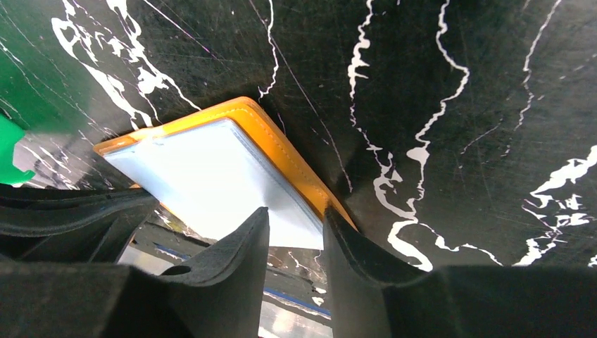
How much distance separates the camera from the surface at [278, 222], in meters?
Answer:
Around 0.167 m
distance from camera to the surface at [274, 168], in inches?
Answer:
Around 5.1 in
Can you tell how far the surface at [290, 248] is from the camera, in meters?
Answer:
Around 0.217 m
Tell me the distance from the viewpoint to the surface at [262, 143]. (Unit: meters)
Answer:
Around 0.121 m
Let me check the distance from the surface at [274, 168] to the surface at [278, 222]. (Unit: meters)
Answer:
Around 0.048 m
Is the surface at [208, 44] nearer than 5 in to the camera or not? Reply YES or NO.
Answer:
YES
